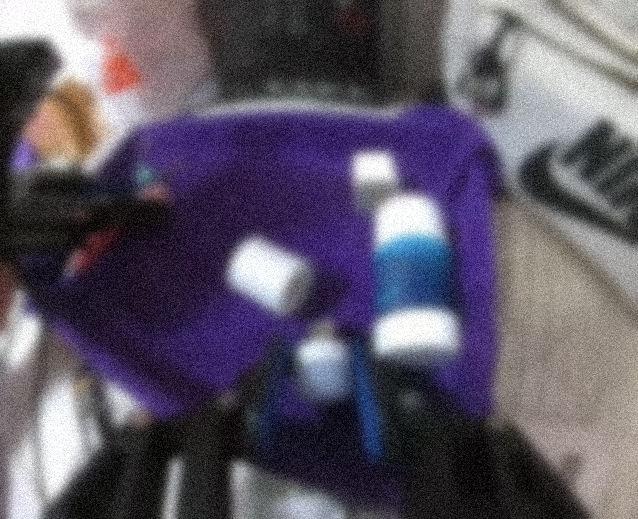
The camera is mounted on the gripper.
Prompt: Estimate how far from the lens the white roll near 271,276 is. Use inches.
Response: Its depth is about 4.9 inches.

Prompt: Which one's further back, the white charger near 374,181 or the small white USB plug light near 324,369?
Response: The white charger is farther.

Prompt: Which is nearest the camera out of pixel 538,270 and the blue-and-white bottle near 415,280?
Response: It's the blue-and-white bottle near 415,280.

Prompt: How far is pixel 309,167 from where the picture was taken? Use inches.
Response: Approximately 8.1 inches.

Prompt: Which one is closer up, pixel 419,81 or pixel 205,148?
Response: That would be pixel 205,148.

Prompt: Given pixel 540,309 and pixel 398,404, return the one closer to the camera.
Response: Pixel 398,404 is in front.

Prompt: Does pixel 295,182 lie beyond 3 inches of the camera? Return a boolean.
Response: true

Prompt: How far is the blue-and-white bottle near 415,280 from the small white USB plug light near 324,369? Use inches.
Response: About 1.9 inches, straight-line.

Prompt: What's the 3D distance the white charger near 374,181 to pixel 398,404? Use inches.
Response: The distance is about 4.6 inches.

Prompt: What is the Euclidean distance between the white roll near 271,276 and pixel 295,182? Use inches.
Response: Roughly 3.8 inches in a straight line.

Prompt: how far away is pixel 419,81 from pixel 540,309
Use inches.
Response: I'd say 11.6 inches.

